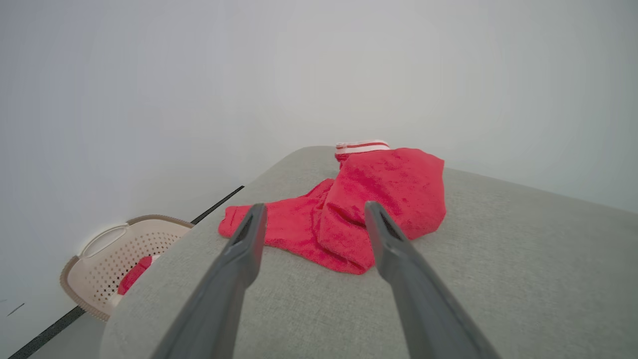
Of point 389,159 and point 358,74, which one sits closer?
point 389,159

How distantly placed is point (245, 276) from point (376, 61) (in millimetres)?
585

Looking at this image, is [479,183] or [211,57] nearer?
[479,183]

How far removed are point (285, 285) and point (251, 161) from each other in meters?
0.729

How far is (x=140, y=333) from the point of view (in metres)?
0.207

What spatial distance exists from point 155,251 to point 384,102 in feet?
2.606

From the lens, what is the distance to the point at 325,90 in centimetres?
65.2

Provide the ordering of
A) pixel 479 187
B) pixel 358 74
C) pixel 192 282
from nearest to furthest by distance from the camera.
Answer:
pixel 192 282, pixel 479 187, pixel 358 74

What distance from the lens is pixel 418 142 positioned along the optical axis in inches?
24.09

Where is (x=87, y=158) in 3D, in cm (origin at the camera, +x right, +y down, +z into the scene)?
(-50.4, -3.1, 52.5)

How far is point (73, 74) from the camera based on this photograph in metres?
0.461

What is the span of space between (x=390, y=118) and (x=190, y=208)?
2.317 ft

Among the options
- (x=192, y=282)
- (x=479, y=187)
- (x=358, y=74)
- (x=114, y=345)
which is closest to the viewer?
(x=114, y=345)

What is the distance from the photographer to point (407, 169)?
277 mm

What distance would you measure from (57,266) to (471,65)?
1.004m

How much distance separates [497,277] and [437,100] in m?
0.419

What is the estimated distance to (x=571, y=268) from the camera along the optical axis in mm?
257

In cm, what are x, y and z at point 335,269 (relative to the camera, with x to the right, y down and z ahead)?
(1.8, 9.9, 25.2)

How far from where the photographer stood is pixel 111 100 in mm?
534

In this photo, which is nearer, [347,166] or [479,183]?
[347,166]

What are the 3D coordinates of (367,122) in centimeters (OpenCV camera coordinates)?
(13.0, -12.9, 64.1)

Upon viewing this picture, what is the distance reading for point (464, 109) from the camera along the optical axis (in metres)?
0.543

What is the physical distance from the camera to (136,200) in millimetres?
656
